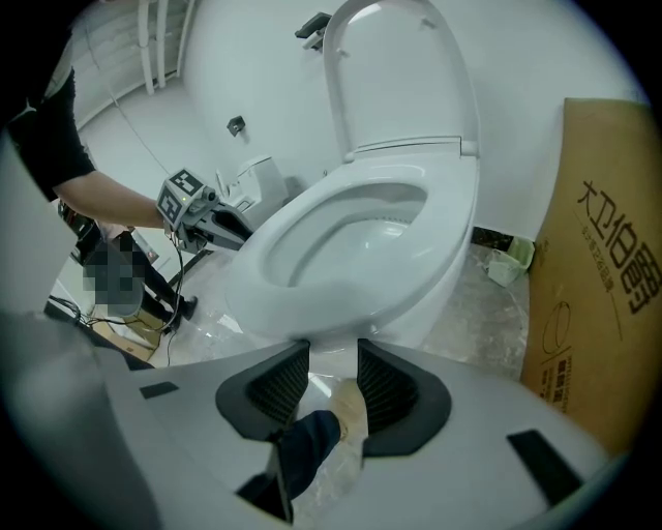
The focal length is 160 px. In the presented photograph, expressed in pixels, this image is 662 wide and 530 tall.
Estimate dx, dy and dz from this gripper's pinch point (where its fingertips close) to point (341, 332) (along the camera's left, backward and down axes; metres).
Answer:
(-0.014, -0.003, -0.004)

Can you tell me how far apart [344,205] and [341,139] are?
0.821 feet

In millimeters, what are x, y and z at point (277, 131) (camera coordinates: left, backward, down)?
(381, -872, -937)

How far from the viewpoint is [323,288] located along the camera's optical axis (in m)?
0.133

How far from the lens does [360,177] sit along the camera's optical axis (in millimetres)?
347

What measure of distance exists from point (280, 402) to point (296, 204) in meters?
0.348

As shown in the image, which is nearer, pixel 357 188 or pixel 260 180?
pixel 357 188

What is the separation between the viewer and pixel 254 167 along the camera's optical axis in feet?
2.698

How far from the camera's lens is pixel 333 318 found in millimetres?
114

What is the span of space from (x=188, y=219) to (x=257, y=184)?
82.4cm

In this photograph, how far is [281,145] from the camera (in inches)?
37.47

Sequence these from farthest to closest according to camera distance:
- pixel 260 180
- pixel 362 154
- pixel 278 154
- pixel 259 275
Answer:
pixel 278 154 > pixel 260 180 > pixel 362 154 > pixel 259 275

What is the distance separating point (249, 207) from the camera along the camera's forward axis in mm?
893

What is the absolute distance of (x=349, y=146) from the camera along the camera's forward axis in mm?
436

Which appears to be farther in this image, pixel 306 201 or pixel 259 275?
pixel 306 201

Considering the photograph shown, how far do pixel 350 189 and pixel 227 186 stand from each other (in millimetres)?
1637

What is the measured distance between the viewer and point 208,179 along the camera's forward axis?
1657 mm

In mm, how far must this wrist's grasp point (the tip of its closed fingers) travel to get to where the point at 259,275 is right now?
112

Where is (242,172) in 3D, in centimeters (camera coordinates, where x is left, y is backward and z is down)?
(64.3, -94.1, -66.9)

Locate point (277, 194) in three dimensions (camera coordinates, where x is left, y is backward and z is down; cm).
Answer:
(36.8, -97.8, -48.4)

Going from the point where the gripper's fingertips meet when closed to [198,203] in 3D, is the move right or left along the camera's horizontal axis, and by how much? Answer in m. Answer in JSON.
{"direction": "left", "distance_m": 0.246}

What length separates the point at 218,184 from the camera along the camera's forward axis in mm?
1421

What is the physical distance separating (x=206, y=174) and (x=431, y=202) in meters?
2.605

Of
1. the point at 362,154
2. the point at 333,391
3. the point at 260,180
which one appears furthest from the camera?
the point at 260,180

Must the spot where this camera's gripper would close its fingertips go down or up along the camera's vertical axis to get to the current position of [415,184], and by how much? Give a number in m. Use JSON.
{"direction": "up", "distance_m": 0.202}

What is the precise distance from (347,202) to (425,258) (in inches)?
12.04
